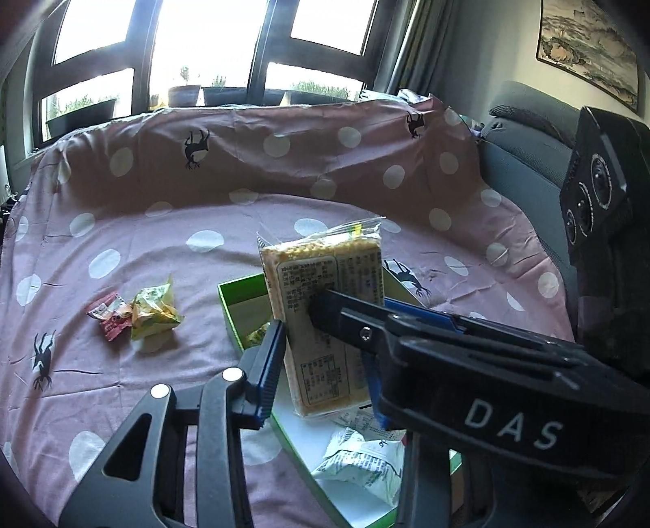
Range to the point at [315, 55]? 97.9 centimetres
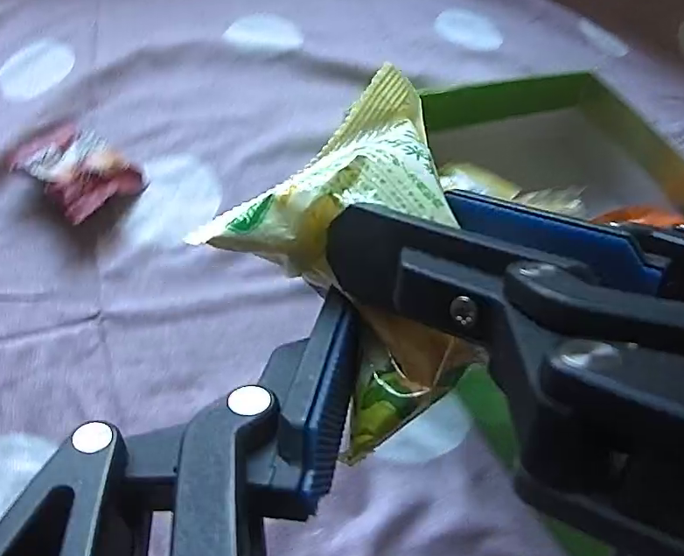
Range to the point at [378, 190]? 11.7 centimetres
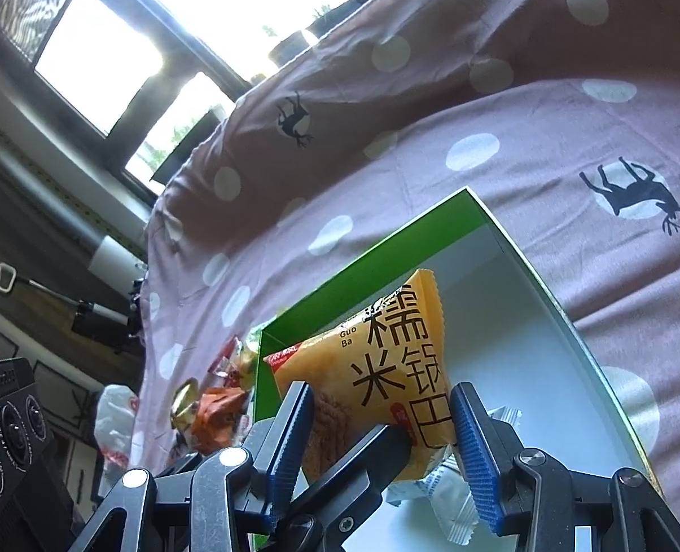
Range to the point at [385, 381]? 11.0 centimetres
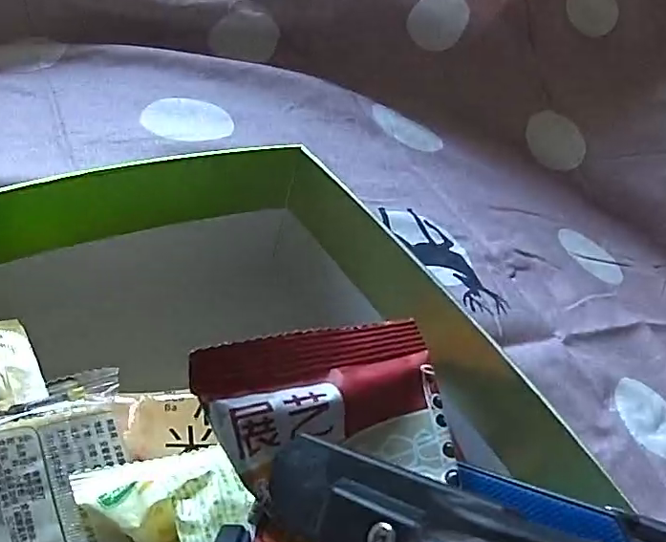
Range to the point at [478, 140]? 57.7 centimetres
